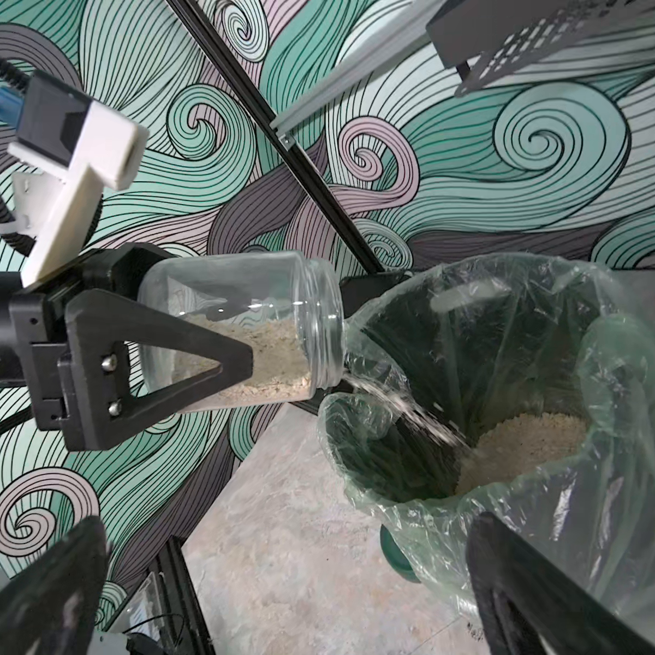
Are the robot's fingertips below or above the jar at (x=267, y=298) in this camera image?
below

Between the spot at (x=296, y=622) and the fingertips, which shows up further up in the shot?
the fingertips

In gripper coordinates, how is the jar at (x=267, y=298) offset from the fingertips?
left by 0.7 cm, then up by 1.3 cm, then forward by 11.4 cm

